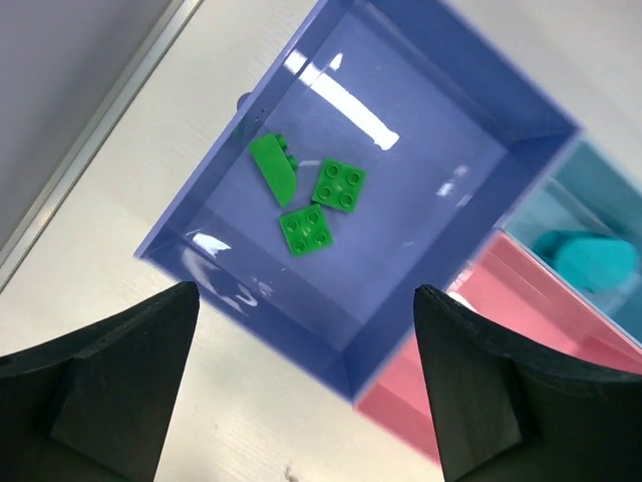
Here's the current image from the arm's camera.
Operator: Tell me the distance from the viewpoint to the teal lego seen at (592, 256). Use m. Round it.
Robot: From the viewpoint of this photo, the teal lego seen at (592, 256) is 0.28m away.
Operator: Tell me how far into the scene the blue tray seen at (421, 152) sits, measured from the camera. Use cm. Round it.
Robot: The blue tray seen at (421, 152) lies at roughly 30cm from the camera.
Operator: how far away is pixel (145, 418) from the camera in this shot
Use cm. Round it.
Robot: From where the picture was taken, pixel (145, 418) is about 11cm away.
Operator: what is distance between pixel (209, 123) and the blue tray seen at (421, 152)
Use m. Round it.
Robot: The straight-line distance between pixel (209, 123) and the blue tray seen at (421, 152) is 0.16m.
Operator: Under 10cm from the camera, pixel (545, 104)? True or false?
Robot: False
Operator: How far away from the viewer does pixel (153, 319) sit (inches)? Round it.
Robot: In camera coordinates, pixel (153, 319) has a depth of 4in.
